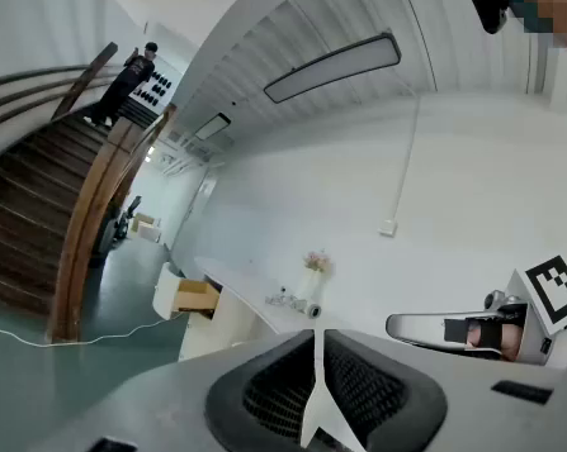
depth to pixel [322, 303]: 43 in
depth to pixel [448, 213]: 31 in
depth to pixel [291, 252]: 57 in
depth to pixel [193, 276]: 101 in
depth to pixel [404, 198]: 39 in
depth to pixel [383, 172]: 45 in
